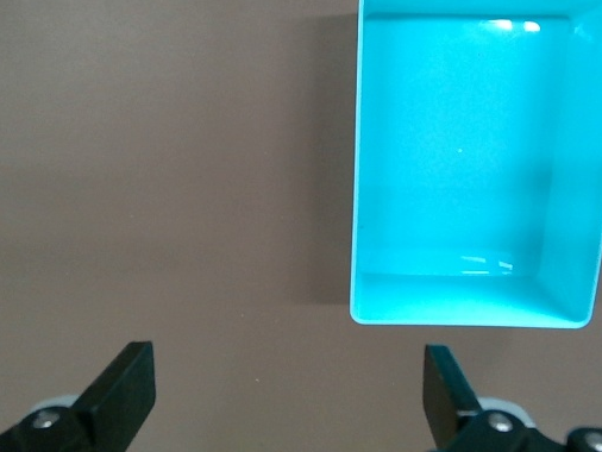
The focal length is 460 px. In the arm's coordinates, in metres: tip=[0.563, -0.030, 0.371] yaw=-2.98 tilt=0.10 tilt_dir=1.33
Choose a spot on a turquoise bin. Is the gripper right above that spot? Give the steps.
Turquoise bin: pixel (491, 102)
Where the gripper would land: (323, 172)
Gap right in the picture ≈ 0.186 m
Gap up in the picture ≈ 0.077 m
Picture right, in the arm's axes = (cos(yaw), sin(yaw)) = (cos(-2.98), sin(-2.98)) = (-0.987, -0.161)
Picture up, in the arm's axes = (-sin(yaw), cos(yaw)) = (0.161, -0.987)
Move = gap right * picture right + gap up * picture up = 0.186 * (-0.987, -0.161) + 0.077 * (0.161, -0.987) = (-0.171, -0.106) m
New position = tip + move = (0.563, -0.030) + (-0.171, -0.106) = (0.392, -0.136) m
Length of the move = sqrt((-0.171)^2 + (-0.106)^2) = 0.201 m
Lined up (within 0.02 m)? 0.201 >= 0.02, so no
